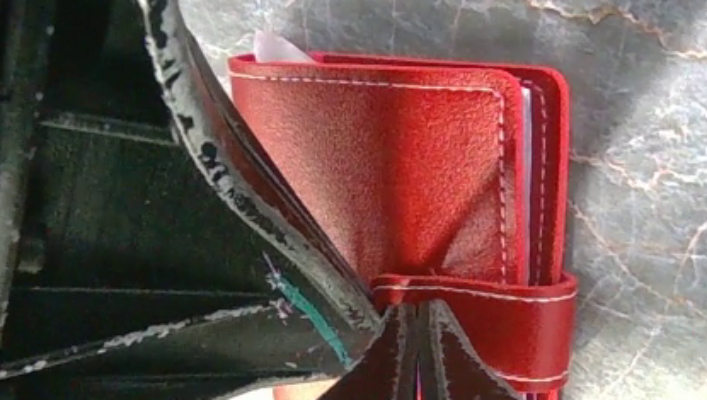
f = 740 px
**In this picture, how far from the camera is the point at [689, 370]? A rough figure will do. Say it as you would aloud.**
Thirteen centimetres

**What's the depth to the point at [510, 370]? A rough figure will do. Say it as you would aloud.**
Fourteen centimetres

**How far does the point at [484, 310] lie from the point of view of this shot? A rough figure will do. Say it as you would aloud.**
Fourteen centimetres

